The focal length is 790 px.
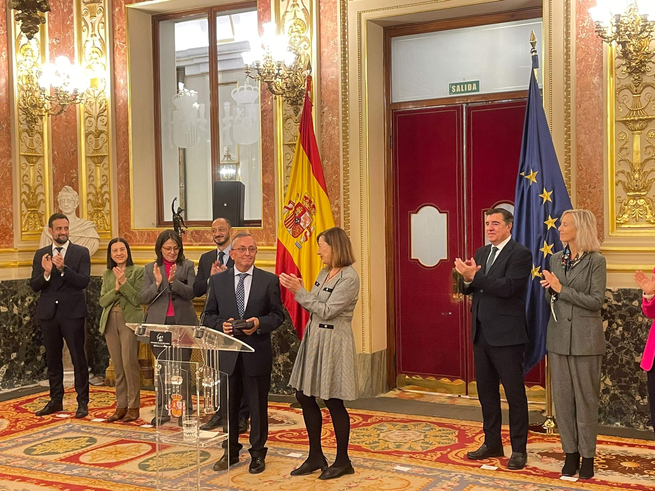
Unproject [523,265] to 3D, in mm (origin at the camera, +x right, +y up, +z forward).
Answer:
(1303, -136, 5238)

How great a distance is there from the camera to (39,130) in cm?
828

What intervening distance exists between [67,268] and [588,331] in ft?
14.0

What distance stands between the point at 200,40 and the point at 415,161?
8.94ft

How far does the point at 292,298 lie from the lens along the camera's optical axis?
273 inches

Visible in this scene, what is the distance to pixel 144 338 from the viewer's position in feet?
15.1

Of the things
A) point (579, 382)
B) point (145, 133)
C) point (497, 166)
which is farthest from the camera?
point (145, 133)

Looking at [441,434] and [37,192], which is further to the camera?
[37,192]

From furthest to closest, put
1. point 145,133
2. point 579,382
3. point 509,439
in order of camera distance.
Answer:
1. point 145,133
2. point 509,439
3. point 579,382

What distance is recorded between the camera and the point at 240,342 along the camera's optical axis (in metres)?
4.31

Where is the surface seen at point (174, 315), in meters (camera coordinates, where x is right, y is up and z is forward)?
(-1.23, -0.56, 6.30)

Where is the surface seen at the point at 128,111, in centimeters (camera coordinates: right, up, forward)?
(-208, 140, 823)

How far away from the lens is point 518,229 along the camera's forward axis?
19.7 ft

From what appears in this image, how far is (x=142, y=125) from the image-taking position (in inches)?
330

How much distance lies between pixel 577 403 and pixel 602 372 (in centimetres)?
138

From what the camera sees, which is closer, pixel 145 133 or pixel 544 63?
pixel 544 63

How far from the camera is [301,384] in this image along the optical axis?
16.7 ft

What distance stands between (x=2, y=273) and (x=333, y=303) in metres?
4.43

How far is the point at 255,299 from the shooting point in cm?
529

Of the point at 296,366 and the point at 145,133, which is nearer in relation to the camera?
the point at 296,366

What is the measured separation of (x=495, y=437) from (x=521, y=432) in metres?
0.25

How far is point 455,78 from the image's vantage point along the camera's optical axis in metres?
7.26

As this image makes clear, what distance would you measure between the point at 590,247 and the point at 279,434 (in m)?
2.72
